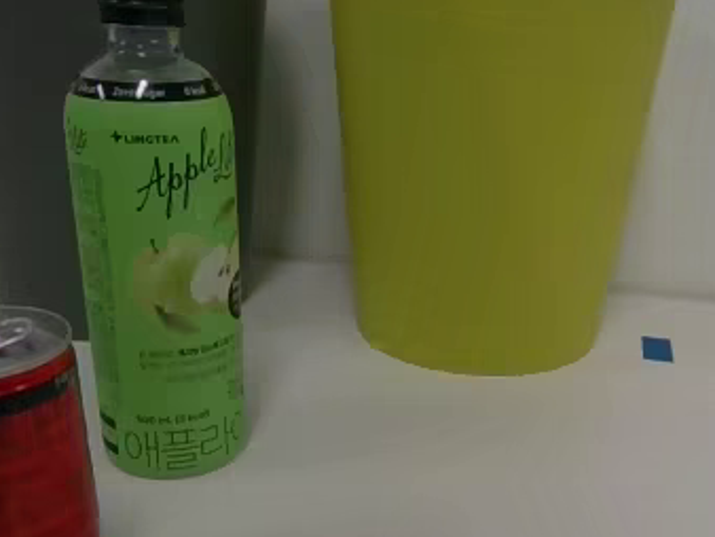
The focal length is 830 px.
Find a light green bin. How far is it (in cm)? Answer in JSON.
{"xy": [491, 134], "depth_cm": 41.6}
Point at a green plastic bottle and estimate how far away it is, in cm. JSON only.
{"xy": [153, 153], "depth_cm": 30.3}
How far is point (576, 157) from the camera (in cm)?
43.4
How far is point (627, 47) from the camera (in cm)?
41.6
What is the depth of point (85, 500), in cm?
26.0
